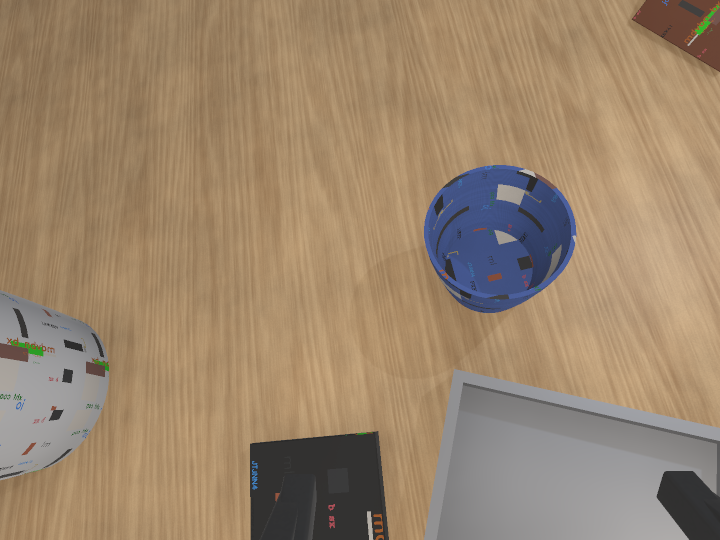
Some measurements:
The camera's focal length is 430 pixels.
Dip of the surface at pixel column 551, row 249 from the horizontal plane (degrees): 83°
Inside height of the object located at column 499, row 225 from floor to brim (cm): 6.6cm
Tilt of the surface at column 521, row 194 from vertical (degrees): 6°
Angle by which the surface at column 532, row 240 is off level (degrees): 81°
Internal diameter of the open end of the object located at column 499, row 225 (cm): 7.3cm
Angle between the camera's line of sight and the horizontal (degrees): 68°
